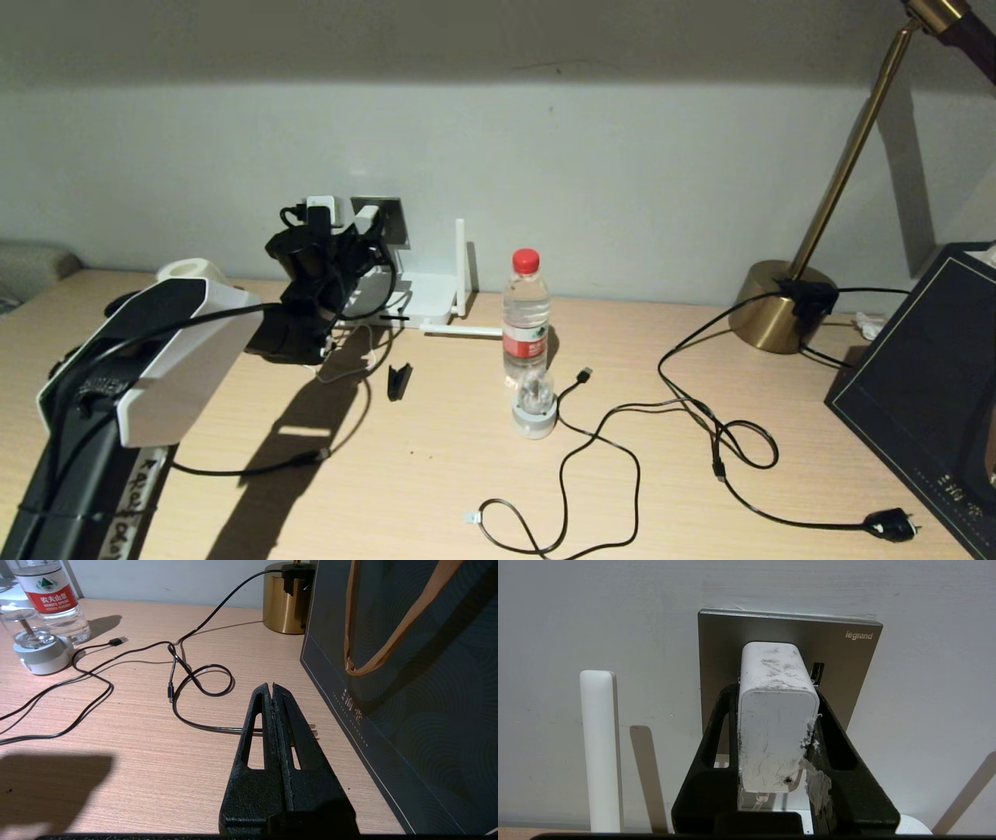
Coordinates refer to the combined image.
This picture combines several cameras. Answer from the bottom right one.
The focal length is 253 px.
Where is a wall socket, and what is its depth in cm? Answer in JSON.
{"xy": [840, 661], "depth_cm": 12.6}
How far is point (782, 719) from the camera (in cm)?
9.4
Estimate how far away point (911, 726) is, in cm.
16.1
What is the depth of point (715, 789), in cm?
7.2
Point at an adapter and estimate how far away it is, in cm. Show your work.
Location: (776, 715)
Endpoints: (737, 716), (816, 720)
Apparent size = sqrt((816 - 737)^2 + (720 - 716)^2) = 79 px
Physical size ≈ 2.9 cm
Distance from the camera = focal length * physical size / apparent size = 253 * 2.9 / 79 = 9.3 cm
